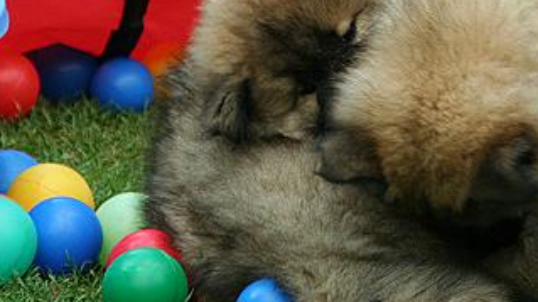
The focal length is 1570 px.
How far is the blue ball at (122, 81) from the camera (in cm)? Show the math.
Endpoints: (90, 85), (154, 84)
Physical span ≈ 22.7 cm
Span in the image = √((154 − 90)² + (85 − 84)²) = 64 px
Depth = focal length × physical span / span in the image = 1570 × 22.7 / 64 = 556.9 cm
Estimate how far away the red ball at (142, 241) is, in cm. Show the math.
Endpoints: (105, 263), (180, 257)
Physical span ≈ 19.0 cm
Span in the image = √((180 − 105)² + (263 − 257)²) = 75 px
Depth = focal length × physical span / span in the image = 1570 × 19.0 / 75 = 397.7 cm
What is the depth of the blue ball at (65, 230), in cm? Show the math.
Endpoints: (65, 196), (65, 274)
Physical span ≈ 20.2 cm
Span in the image = 274 − 196 = 78 px
Depth = focal length × physical span / span in the image = 1570 × 20.2 / 78 = 406.6 cm
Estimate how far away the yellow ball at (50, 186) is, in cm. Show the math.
Endpoints: (6, 193), (91, 189)
Physical span ≈ 24.0 cm
Span in the image = √((91 − 6)² + (193 − 189)²) = 85 px
Depth = focal length × physical span / span in the image = 1570 × 24.0 / 85 = 443.3 cm
